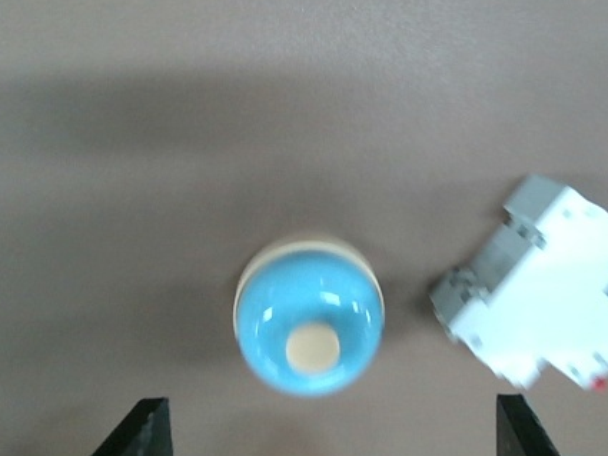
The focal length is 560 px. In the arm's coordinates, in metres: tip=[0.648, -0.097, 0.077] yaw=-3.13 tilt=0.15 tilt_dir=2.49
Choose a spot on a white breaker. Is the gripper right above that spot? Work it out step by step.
White breaker: pixel (542, 295)
Where the gripper would land: (325, 342)
Gap right in the picture ~ 0.086 m
Gap up in the picture ~ 0.011 m
Picture right, in the arm's axes = (cos(yaw), sin(yaw)) = (cos(-3.13), sin(-3.13)) = (-1.000, -0.012)
Picture up, in the arm's axes = (-sin(yaw), cos(yaw)) = (0.012, -1.000)
Move = gap right * picture right + gap up * picture up = 0.086 * (-1.000, -0.012) + 0.011 * (0.012, -1.000) = (-0.086, -0.012) m
New position = tip + move = (0.648, -0.097) + (-0.086, -0.012) = (0.562, -0.109) m
Length of the move = sqrt((-0.086)**2 + (-0.012)**2) = 0.087 m
Lined up (within 0.02 m)? 0.087 >= 0.02, so no
